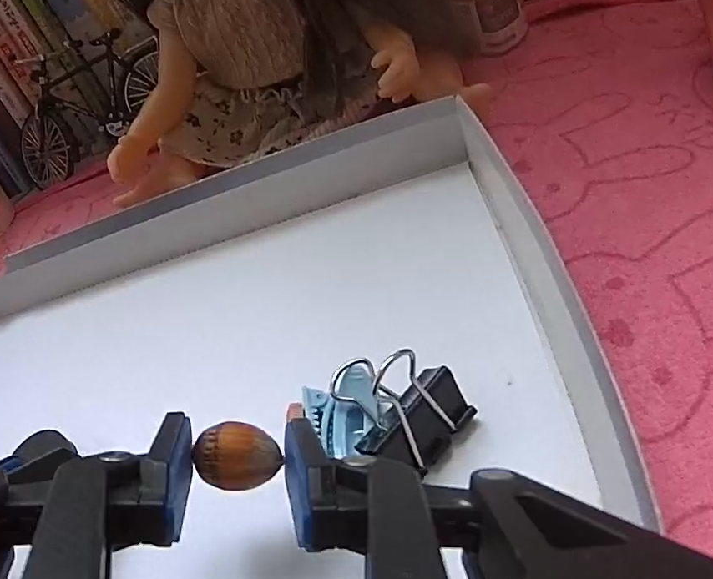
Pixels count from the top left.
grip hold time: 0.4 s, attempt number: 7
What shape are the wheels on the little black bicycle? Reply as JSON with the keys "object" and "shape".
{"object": "bicycle wheels", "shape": "round"}
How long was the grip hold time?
The grip hold time was 0.4 s.
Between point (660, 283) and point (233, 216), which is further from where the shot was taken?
point (233, 216)
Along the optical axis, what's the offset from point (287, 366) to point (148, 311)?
about 0.050 m
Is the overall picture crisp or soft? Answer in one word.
Soft
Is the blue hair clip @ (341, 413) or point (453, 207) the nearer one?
the blue hair clip @ (341, 413)
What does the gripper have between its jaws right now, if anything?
It is holding a small, shiny brown object that looks like an acorn or a wooden bead.
